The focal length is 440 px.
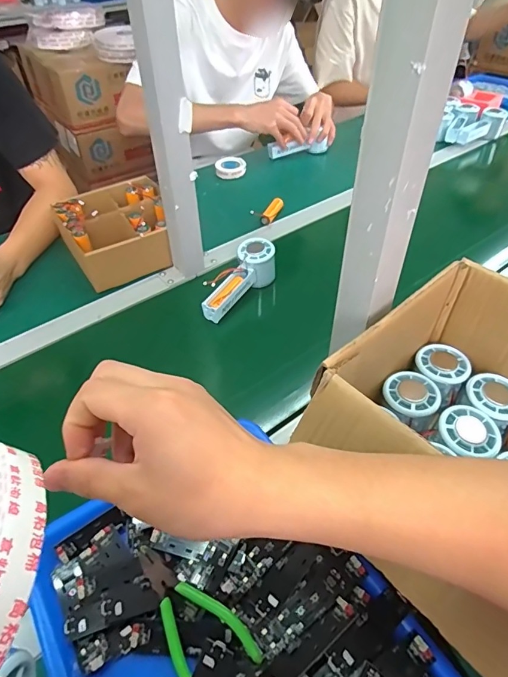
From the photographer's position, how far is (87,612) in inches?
14.46

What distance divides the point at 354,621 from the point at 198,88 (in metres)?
1.204

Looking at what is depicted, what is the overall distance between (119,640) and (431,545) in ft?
0.945

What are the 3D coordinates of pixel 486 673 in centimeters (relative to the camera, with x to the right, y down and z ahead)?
(14.5, 20.9, 27.5)

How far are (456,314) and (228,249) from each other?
41.2cm

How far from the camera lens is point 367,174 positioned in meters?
0.322

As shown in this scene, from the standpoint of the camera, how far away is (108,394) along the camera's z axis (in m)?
0.228

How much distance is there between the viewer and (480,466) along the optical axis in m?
0.226

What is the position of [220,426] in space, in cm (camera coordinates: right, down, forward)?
(-1.8, 4.8, 24.0)

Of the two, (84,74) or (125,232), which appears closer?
(125,232)

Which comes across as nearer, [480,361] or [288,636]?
[288,636]

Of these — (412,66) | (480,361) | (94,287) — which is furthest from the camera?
(94,287)

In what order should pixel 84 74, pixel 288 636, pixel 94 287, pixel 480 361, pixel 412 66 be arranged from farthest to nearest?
pixel 84 74 → pixel 94 287 → pixel 480 361 → pixel 288 636 → pixel 412 66

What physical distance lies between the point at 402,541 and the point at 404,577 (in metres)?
0.121

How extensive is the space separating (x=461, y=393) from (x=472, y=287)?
4.61 inches

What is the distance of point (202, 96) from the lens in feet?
3.785

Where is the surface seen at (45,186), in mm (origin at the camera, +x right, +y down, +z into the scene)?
(-398, -291, 827)

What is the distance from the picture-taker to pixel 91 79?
4.273 feet

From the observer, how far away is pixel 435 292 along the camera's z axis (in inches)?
16.49

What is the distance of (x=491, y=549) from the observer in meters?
0.205

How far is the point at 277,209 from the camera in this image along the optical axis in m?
0.844

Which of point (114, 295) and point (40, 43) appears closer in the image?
point (114, 295)

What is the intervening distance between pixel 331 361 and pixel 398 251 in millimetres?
108
